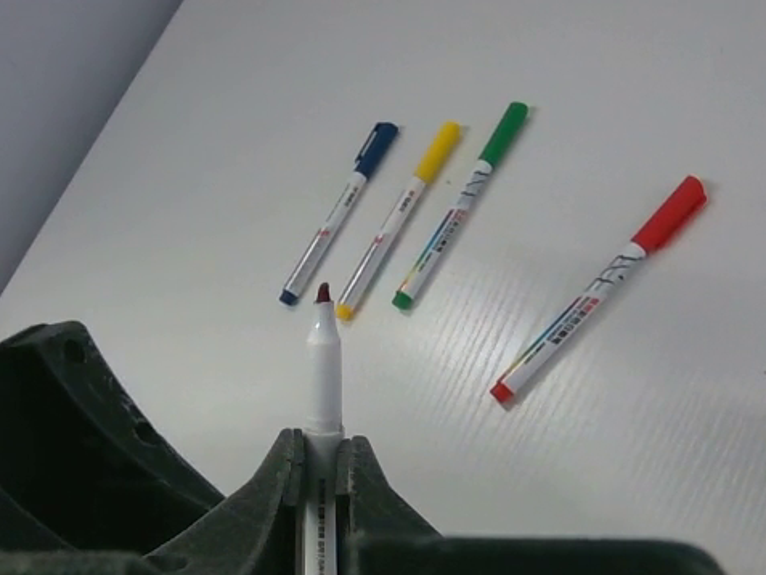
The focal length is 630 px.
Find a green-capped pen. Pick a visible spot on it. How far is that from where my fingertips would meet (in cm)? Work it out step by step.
Where the fingertips would meet: pixel (342, 442), depth ~ 14.9 cm
Green-capped pen: pixel (513, 119), depth ~ 37.0 cm
Ahead = object depth - fingertip depth = 37.0 - 14.9 = 22.1 cm
Right of the fingertips ~ 9.6 cm
Down from the fingertips ~ -16.5 cm
Total distance = sqrt(ahead**2 + right**2 + down**2) = sqrt(22.1**2 + 9.6**2 + (-16.5)**2) = 29.2 cm
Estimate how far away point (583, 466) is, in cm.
28.3
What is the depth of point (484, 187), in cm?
37.1
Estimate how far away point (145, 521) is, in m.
0.184
